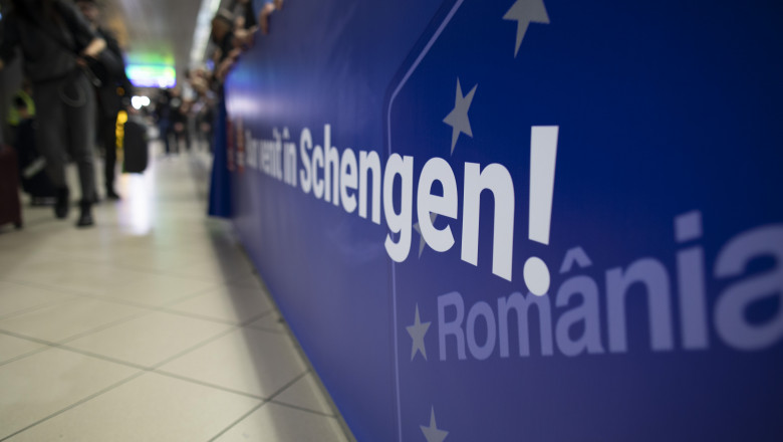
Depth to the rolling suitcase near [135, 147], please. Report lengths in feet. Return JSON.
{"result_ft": 15.5}

